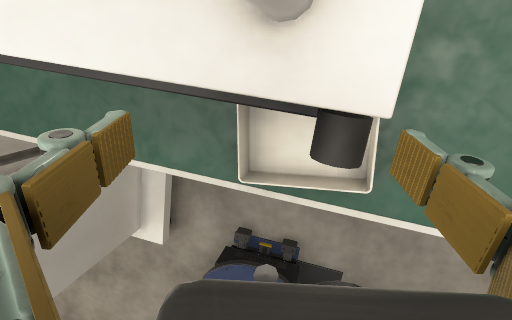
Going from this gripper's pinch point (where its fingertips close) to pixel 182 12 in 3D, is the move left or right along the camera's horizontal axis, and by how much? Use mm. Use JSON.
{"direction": "left", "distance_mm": 49}

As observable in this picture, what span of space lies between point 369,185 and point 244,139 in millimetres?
182

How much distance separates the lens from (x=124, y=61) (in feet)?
0.639

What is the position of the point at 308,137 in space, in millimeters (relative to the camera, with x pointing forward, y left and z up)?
(438, -76, 32)

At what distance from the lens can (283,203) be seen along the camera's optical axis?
140.7 centimetres

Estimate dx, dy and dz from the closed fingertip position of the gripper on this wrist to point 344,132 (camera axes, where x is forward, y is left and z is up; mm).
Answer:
(25, -61, 9)

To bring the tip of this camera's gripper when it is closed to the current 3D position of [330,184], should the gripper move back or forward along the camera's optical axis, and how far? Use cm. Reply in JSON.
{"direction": "forward", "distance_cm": 21.2}

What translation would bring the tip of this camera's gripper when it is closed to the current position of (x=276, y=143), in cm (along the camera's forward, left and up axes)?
(24.7, -2.4, 1.3)

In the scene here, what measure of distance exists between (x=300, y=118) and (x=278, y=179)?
0.093m

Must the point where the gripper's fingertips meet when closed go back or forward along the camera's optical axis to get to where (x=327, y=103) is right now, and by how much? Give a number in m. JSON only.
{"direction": "back", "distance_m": 0.034}

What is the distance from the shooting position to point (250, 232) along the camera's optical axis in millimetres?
1459

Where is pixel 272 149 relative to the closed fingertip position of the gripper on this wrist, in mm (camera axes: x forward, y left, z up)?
(251, -19, 4)

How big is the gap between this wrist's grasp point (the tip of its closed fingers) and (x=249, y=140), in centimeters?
25.6

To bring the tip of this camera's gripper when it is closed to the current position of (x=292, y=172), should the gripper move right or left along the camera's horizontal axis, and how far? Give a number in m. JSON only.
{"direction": "right", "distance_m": 0.049}

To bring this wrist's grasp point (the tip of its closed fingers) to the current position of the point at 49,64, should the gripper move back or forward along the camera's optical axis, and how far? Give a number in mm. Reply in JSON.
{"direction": "forward", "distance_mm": 51}

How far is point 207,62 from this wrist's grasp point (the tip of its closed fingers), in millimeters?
63

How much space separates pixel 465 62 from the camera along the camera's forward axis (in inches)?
14.54

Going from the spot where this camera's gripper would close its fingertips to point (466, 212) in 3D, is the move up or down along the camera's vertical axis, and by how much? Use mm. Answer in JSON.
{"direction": "down", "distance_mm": 36}

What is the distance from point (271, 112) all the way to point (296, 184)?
11.1cm

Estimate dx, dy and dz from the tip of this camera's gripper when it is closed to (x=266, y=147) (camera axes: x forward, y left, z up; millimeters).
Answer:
(252, -10, 7)
